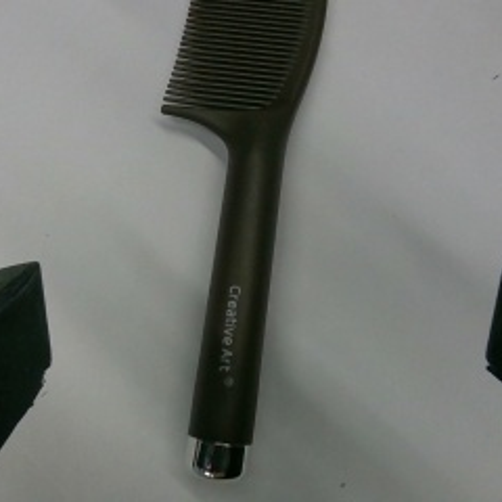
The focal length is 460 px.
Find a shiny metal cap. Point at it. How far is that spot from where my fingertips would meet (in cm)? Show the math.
Where the fingertips would meet: pixel (265, 276), depth ≈ 11.2 cm
Shiny metal cap: pixel (218, 457), depth ≈ 12.3 cm
Forward = object depth - fingertip depth = 12.3 - 11.2 = 1.1 cm
Right of the fingertips ≈ -1.2 cm
Down from the fingertips ≈ 5.0 cm
Total distance = √(forward² + right² + down²) = √(1.1² + (-1.2)² + 5.0²) = 5.3 cm
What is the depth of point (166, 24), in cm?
17.5
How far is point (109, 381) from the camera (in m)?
0.147
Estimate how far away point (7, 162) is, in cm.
16.0
